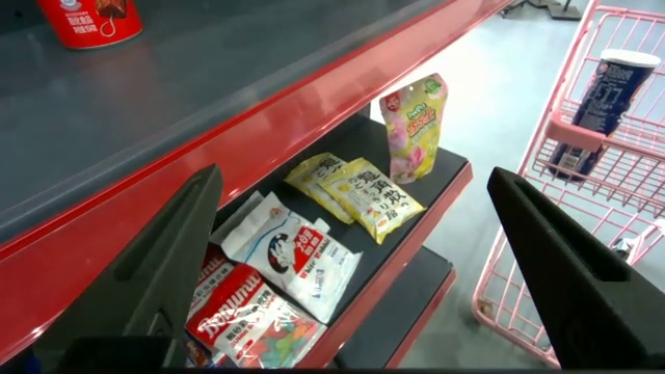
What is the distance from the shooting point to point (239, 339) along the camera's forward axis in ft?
1.644

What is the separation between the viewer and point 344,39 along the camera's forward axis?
253 millimetres

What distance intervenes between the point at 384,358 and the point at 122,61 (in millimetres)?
860

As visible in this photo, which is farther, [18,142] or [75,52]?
[75,52]

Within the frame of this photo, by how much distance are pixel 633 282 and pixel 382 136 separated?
790 millimetres

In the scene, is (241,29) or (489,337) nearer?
(241,29)

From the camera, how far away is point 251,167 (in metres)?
0.210

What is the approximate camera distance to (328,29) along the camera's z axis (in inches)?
10.67

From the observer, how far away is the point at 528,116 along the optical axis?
1.825 meters

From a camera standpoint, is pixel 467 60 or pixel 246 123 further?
pixel 467 60

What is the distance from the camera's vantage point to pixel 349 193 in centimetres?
69.5

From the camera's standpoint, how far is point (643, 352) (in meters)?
0.065

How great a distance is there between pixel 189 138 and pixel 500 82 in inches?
89.24

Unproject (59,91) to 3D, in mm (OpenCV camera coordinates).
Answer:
(-192, -73, 241)

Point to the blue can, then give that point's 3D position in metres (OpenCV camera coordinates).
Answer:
(608, 94), at (0.417, -0.152, 0.514)

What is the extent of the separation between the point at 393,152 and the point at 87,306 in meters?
0.661

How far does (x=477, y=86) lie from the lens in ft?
6.719

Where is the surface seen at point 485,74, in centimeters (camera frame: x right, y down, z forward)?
(96.5, -75.3, 213.6)
